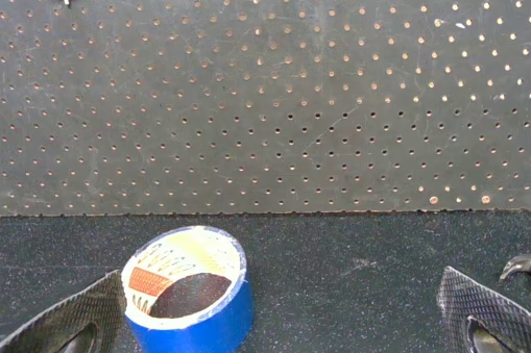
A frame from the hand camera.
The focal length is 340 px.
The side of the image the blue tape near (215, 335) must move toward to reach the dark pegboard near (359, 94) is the right.
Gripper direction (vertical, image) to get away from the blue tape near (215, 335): up.
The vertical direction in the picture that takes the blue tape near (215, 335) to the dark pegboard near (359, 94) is up.
